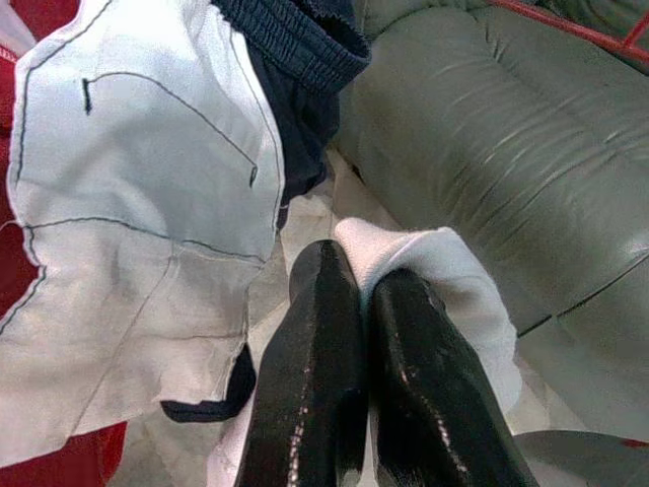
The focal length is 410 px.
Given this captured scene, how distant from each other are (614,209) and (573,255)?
0.257 ft

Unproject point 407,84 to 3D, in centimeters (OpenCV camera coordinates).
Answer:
(12.9, -26.1, 67.5)

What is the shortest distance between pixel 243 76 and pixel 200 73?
3.4 cm

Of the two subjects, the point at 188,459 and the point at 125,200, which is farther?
the point at 188,459

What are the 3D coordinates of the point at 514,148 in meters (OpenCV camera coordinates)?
(0.273, -0.139, 0.604)

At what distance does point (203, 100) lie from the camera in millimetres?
180

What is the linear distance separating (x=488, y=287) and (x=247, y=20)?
0.602 ft

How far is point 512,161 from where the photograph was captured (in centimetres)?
60.1

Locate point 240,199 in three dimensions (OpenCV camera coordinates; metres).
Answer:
(-0.045, -0.022, 0.210)

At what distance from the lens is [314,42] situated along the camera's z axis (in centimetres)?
23.4

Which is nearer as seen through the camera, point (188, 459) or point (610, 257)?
point (610, 257)

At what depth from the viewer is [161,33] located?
163mm

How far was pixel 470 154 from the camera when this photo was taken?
0.626 m

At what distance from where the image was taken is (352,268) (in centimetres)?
8.5

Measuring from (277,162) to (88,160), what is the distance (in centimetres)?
10.8

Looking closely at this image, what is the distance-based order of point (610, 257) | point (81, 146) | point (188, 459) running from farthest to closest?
1. point (188, 459)
2. point (610, 257)
3. point (81, 146)

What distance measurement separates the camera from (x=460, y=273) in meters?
0.090

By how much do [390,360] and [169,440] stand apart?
78.1 centimetres

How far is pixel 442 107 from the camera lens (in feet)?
2.119

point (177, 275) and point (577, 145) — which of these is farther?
point (577, 145)

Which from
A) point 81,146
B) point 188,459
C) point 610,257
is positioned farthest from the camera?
point 188,459

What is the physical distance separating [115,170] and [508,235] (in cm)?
58.8

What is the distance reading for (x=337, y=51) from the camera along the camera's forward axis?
24.2cm
